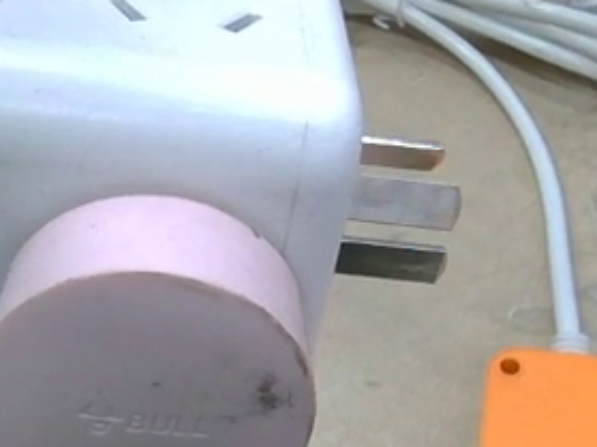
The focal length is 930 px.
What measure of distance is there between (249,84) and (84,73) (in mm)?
17

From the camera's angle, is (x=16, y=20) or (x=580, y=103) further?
(x=580, y=103)

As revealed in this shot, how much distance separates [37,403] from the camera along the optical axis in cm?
9.2

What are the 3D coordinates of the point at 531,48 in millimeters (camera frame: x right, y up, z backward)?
(90, 69, -395)

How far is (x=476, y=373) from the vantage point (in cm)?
32.4

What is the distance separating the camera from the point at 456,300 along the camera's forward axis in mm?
344

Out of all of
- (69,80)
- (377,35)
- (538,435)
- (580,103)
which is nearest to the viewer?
(69,80)

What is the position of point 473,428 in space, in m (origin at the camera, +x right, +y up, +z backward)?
(0.056, -0.067, -0.311)

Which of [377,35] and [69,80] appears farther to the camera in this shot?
[377,35]

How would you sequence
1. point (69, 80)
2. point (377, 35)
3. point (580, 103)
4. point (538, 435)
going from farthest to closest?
point (377, 35)
point (580, 103)
point (538, 435)
point (69, 80)

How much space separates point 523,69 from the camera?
1.383 feet

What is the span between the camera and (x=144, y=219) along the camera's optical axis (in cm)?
9.3

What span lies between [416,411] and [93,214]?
0.780 ft

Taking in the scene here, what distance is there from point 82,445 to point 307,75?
0.046m

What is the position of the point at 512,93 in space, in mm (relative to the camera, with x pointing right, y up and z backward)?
(85, 53, -404)

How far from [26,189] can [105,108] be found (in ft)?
0.041

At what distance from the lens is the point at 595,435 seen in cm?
27.3

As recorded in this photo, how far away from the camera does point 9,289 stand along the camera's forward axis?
0.092 meters

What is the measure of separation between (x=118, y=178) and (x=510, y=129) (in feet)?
1.050

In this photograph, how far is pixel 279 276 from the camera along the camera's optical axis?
0.097 meters

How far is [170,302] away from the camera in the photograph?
88mm
